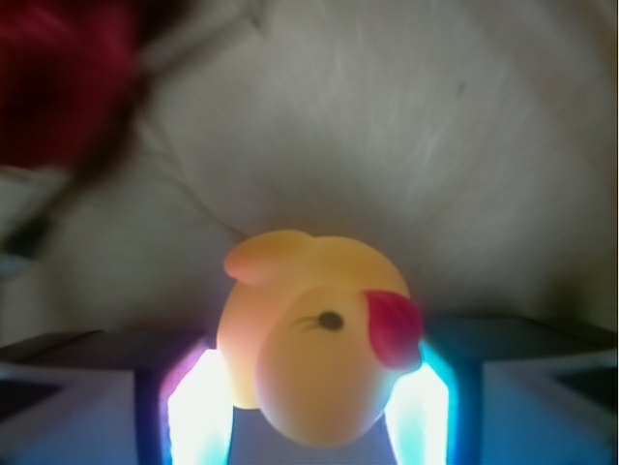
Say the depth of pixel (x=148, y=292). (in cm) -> Somewhere near 8.4cm.
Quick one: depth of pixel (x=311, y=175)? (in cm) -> Looks like 7.8cm.
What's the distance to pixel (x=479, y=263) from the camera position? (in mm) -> I'd say 78mm.
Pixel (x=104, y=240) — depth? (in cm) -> Looks like 8.3cm.
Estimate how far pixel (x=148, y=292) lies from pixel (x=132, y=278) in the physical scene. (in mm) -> Looks like 6mm.
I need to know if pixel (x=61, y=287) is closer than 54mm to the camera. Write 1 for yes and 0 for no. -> 0
